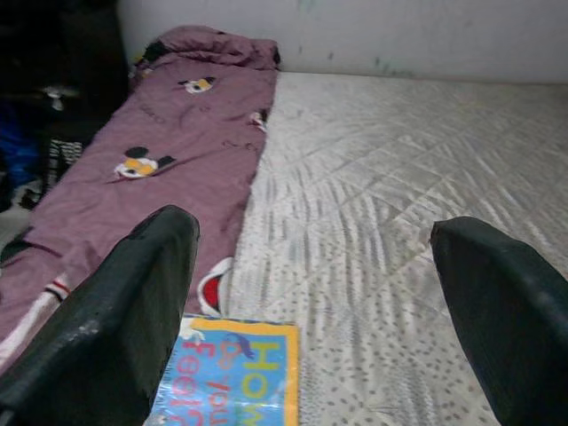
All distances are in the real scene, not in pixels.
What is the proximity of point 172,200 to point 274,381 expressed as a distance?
16.02 inches

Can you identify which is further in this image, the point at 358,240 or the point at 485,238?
the point at 358,240

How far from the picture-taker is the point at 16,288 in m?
0.528

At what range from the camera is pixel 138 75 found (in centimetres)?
132.8

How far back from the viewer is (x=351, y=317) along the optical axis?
54.1 centimetres

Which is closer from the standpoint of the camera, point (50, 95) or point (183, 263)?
point (183, 263)

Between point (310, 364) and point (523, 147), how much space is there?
903 mm

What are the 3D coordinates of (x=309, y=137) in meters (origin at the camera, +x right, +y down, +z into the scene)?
(0.069, -0.196, 0.987)

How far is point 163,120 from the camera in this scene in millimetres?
972

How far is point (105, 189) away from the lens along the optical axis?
2.423ft

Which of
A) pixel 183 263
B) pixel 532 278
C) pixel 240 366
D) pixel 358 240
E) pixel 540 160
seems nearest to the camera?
pixel 532 278

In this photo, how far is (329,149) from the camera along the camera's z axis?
93.8cm

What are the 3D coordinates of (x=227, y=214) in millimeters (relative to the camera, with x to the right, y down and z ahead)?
(-104, 9, 678)

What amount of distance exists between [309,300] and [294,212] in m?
0.213

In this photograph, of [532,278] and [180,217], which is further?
[180,217]

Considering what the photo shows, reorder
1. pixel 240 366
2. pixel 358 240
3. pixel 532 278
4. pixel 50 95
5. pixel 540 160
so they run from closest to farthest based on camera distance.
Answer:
pixel 532 278 → pixel 240 366 → pixel 358 240 → pixel 540 160 → pixel 50 95

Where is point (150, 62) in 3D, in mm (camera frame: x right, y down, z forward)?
(-477, -526, 1299)

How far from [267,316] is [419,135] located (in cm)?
74.0

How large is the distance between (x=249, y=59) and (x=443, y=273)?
1.313 metres

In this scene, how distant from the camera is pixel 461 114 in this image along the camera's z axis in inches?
45.91

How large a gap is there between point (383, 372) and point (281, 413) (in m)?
0.145

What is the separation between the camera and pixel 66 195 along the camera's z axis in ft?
2.366

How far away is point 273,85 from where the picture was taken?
1.236 metres
